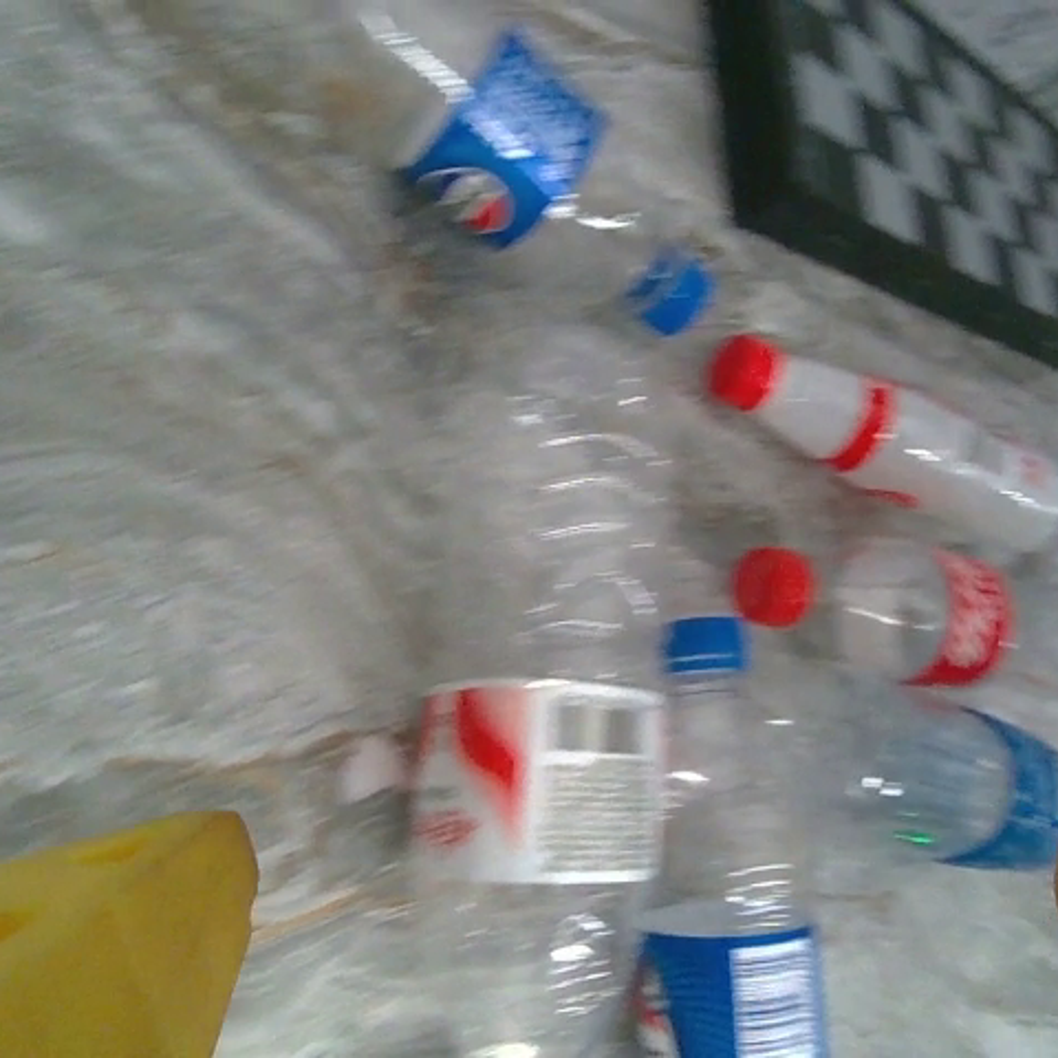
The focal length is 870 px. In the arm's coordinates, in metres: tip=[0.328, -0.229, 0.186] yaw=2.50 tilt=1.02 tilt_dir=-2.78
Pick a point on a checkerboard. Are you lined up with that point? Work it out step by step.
Checkerboard: at (884, 155)
Going straight down, the gripper lands at: (208, 849)
Gap right in the image ~ 0.258 m
Gap up in the image ~ 0.336 m
Image right, in the arm's axes = (cos(yaw), sin(yaw)) = (cos(2.50), sin(2.50)) = (-0.801, 0.598)
Image up, in the arm's axes = (-sin(yaw), cos(yaw)) = (-0.598, -0.801)
Move = gap right * image right + gap up * image up = 0.258 * (-0.801, 0.598) + 0.336 * (-0.598, -0.801) = (-0.408, -0.115) m
Target = tip + move = (0.328, -0.229) + (-0.408, -0.115) = (-0.080, -0.344) m
Distance to move = sqrt((-0.408)**2 + (-0.115)**2) = 0.424 m
Lined up (within 0.02 m)? 0.424 >= 0.02, so no
